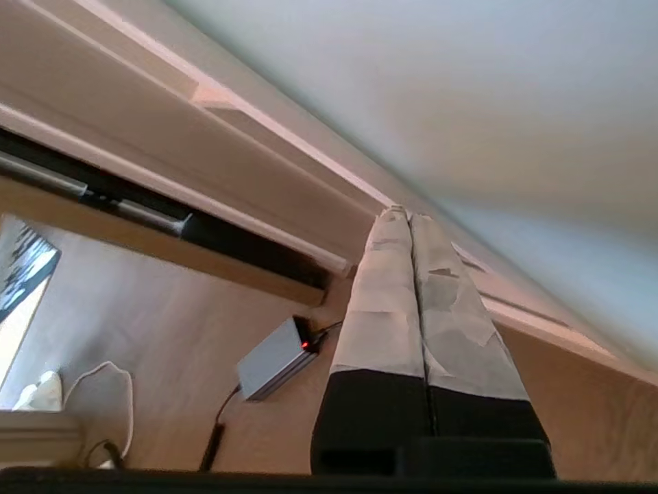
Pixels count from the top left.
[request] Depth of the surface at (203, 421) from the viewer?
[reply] I'd say 122.2 cm.
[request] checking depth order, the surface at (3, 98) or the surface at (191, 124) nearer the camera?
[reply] It looks like the surface at (3, 98) is nearer.
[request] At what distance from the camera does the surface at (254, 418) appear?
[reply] 109.5 cm, roughly.
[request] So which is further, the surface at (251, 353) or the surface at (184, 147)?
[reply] The surface at (251, 353), by depth.
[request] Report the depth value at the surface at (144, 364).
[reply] Its depth is about 151.7 cm.
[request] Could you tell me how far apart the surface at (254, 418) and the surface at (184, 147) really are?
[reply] Roughly 71.8 cm in a straight line.
